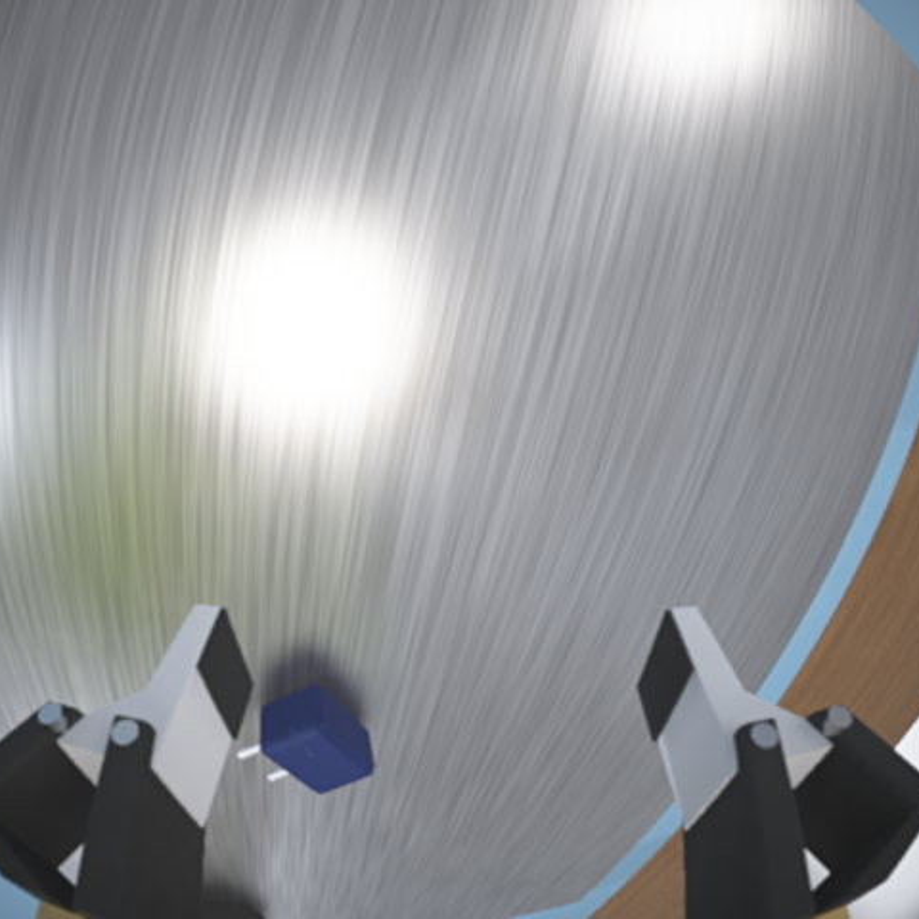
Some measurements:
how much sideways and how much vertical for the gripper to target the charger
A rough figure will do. Left by 2 inches, down by 3 inches.
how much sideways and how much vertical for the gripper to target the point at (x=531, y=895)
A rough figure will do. Right by 3 inches, down by 15 inches.
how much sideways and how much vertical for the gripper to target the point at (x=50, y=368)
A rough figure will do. Left by 4 inches, up by 2 inches.
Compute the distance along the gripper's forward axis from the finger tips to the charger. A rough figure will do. 1 inch.
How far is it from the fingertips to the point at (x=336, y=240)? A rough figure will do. 4 inches.
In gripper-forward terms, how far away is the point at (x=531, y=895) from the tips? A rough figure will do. 2 inches.
